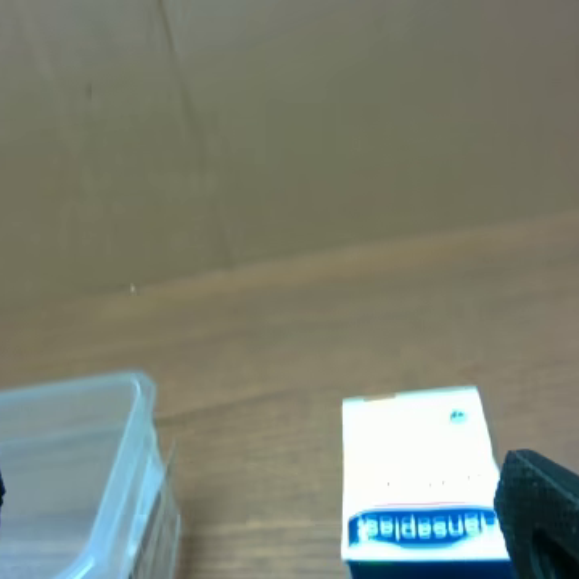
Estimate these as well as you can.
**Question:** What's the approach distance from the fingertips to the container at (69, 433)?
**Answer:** 17.4 cm

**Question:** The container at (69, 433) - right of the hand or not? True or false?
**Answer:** false

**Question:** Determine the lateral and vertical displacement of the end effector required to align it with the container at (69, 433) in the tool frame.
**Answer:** left 10.4 cm and down 13.7 cm

